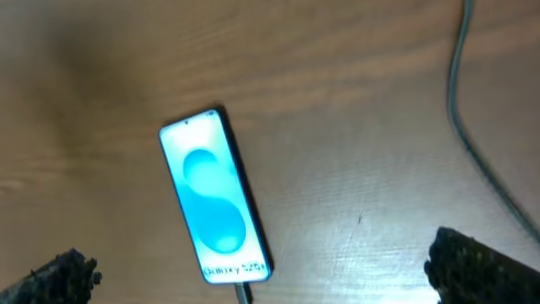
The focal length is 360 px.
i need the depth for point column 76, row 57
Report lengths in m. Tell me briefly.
0.374 m from the camera.

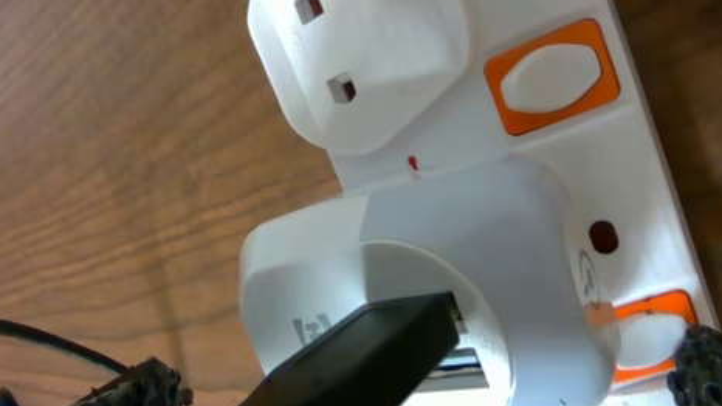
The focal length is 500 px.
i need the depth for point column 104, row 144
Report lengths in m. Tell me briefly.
0.208 m from the camera.

